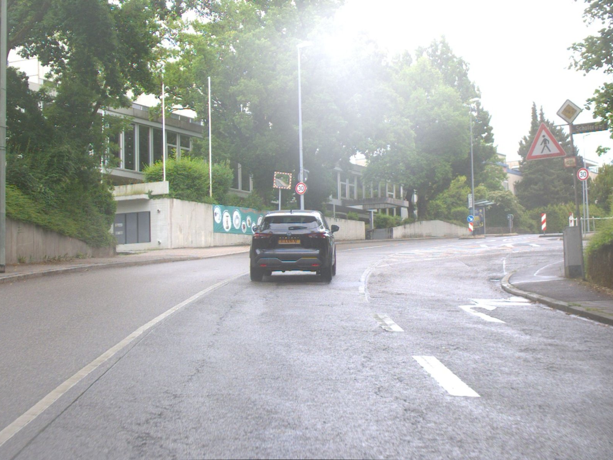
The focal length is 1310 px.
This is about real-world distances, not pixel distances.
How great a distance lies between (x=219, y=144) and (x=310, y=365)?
195 feet

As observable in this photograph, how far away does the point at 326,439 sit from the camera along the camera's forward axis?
9.01 m

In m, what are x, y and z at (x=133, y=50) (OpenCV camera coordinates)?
(-5.35, -5.53, 40.57)

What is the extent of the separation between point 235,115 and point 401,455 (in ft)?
227

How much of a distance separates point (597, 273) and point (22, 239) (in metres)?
16.6

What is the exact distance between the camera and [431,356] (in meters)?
14.0

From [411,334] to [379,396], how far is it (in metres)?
5.53

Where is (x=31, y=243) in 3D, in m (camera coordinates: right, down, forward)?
(-7.76, 0.38, 36.88)

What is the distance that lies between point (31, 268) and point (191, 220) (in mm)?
32543

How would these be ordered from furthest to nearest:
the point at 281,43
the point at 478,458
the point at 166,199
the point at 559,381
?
the point at 281,43, the point at 166,199, the point at 559,381, the point at 478,458

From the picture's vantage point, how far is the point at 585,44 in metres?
24.2

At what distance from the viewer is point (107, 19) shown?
4003 cm

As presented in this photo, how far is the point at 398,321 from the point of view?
18484 millimetres

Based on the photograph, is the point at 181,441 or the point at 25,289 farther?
the point at 25,289

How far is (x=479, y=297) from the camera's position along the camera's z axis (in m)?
24.7

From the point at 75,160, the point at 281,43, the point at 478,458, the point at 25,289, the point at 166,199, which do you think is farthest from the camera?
the point at 281,43

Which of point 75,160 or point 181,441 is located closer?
point 181,441

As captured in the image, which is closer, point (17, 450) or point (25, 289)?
point (17, 450)

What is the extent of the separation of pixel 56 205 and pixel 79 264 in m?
5.14

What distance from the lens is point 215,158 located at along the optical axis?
68.4m

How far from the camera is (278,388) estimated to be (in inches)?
447

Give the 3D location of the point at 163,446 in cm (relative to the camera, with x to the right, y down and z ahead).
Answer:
(-95, 143, 873)

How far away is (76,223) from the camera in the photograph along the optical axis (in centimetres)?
4160
